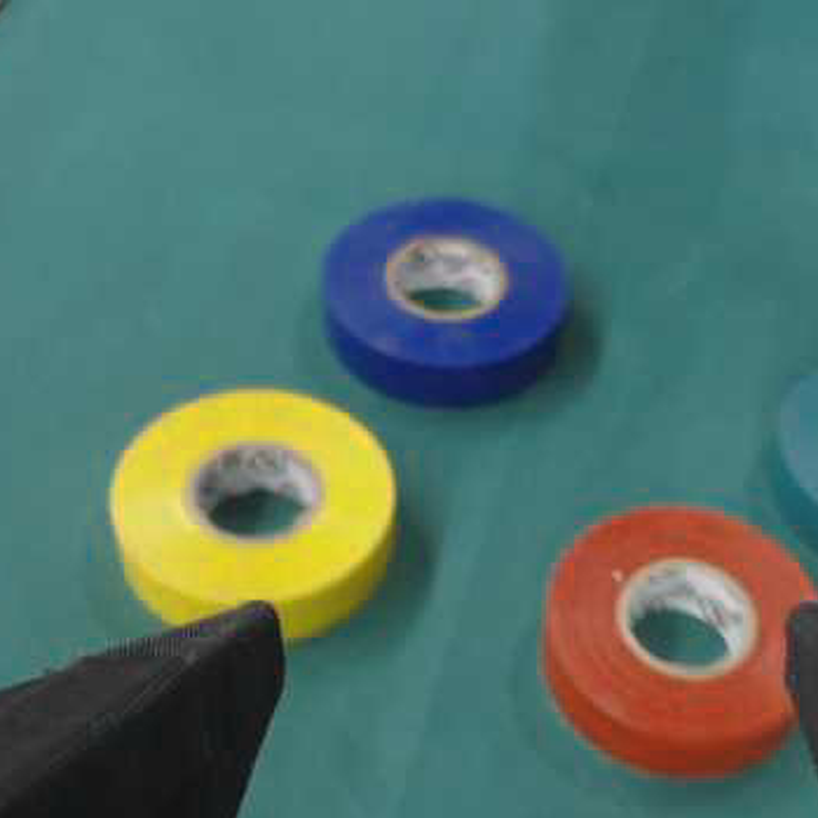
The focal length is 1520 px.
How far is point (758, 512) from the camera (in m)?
0.429
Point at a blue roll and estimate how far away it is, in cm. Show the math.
Pixel: (446, 294)
Endpoints: (324, 302), (566, 302)
Size in pixels = 566 - 324 = 242 px
True size ~ 7.0 cm
Depth = focal length * true size / size in pixels = 1520 * 7.0 / 242 = 44.0 cm
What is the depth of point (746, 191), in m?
0.514
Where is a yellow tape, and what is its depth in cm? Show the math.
Pixel: (216, 446)
Endpoints: (110, 491), (391, 529)
Size in pixels = sqrt((391 - 110)**2 + (529 - 491)**2) = 284 px
True size ~ 7.2 cm
Depth = focal length * true size / size in pixels = 1520 * 7.2 / 284 = 38.5 cm
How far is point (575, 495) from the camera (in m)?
0.426
